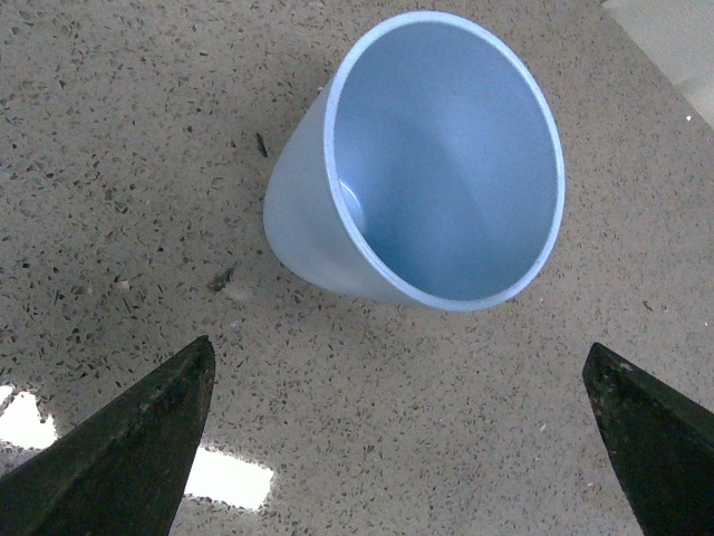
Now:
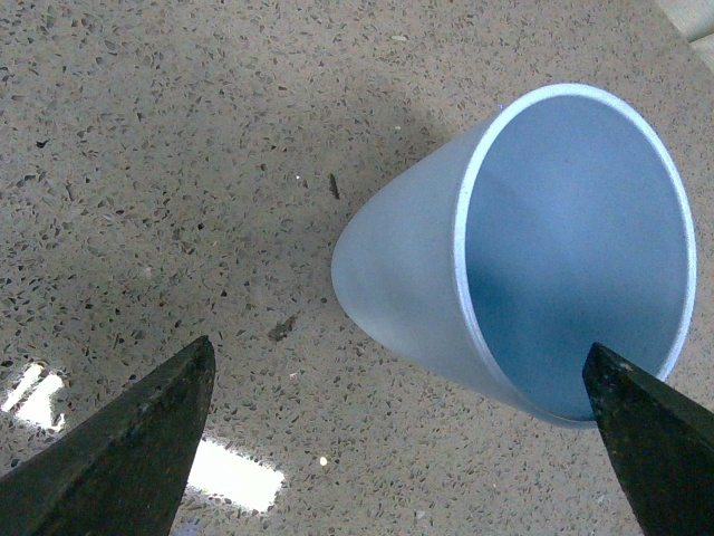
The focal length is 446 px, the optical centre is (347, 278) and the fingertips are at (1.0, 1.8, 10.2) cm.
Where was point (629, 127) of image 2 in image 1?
[496, 55]
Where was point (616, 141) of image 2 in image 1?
[489, 69]
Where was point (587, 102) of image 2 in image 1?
[452, 29]
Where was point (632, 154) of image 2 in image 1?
[504, 81]
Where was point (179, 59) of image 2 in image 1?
[97, 28]
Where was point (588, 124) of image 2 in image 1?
[462, 54]
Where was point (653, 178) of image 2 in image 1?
[524, 101]
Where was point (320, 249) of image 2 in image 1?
[252, 204]
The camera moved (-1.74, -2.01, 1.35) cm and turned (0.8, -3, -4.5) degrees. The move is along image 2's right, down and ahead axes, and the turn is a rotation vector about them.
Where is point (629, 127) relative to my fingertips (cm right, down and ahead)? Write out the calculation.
Match in image 1: (496, 55)
Lens distortion: small
Corrected for the turn = (496, 55) rotated by (-0.8, 3, 4.5) degrees = (539, 72)
Disparity in x = 539 - 629 = -90 px
Pixels from centre = 539 - 347 = 192 px
Depth = (focal length · move right - pixels from centre · move ahead) / disparity = (446 · (-1.74) - 192 · 1.35) / (-90) = (-776.04 - 259.2) / (-90) = -1035.24 / (-90) = 11.5 cm
Right of the camera ≈ 7.4 cm
Down from the camera ≈ -4.0 cm
Offset = (right, down, depth) - fingertips = (7.4, -4.0, 11.5) - (1.0, 1.8, 10.2) = (6.4, -5.8, 1.3) cm
Between the fingers? no
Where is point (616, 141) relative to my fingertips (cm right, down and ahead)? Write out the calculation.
Match in image 1: (489, 69)
Lens distortion: small
Corrected for the turn = (489, 69) rotated by (-0.8, 3, 4.5) degrees = (530, 85)
Disparity in x = 530 - 616 = -86 px
Pixels from centre = 530 - 347 = 183 px
Depth = (focal length · move right - pixels from centre · move ahead) / disparity = (446 · (-1.74) - 183 · 1.35) / (-86) = (-776.04 - 247.05) / (-86) = -1023.09 / (-86) = 11.9 cm
Right of the camera ≈ 7.4 cm
Down from the camera ≈ -3.7 cm
Offset = (right, down, depth) - fingertips = (7.4, -3.7, 11.9) - (1.0, 1.8, 10.2) = (6.4, -5.5, 1.7) cm
Between the fingers? no
